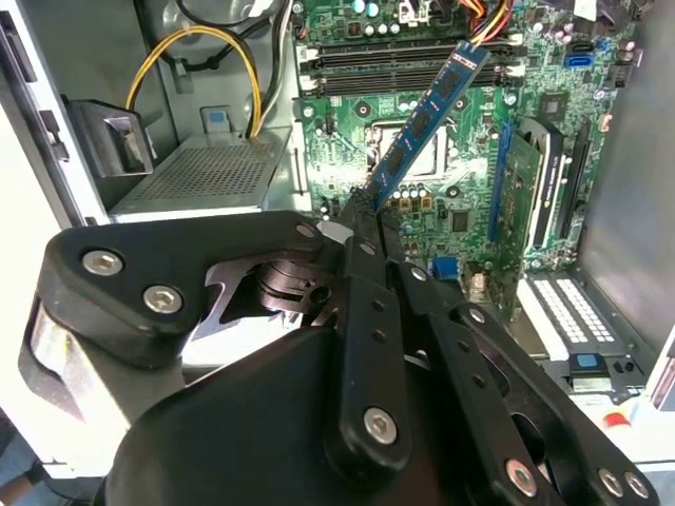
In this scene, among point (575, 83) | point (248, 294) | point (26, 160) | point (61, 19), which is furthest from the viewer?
point (575, 83)

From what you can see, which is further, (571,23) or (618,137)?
(618,137)

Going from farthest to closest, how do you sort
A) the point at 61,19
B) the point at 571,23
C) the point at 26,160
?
1. the point at 571,23
2. the point at 61,19
3. the point at 26,160

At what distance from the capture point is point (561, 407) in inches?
3.63

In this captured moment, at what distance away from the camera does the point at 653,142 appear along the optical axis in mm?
285

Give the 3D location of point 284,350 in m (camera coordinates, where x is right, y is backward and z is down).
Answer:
(-0.010, -0.078, 0.019)

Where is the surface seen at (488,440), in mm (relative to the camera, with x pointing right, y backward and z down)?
(26, -69, 32)

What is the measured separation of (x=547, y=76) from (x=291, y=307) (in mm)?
297

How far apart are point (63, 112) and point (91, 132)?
1.4cm

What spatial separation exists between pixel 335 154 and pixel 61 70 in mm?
198

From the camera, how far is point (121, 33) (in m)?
0.271

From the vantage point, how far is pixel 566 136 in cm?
33.1

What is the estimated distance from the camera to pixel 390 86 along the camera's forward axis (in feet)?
1.022

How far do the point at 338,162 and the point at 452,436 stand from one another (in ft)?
0.973

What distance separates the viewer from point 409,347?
0.102 meters

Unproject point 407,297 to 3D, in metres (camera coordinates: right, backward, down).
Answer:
(0.019, -0.110, 0.012)

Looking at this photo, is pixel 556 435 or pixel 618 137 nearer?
pixel 556 435

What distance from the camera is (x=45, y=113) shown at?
185mm

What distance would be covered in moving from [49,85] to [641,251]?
0.379m

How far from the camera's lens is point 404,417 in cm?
6.7

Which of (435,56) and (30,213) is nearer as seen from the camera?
(30,213)

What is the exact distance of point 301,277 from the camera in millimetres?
112

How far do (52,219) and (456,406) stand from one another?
0.211 meters
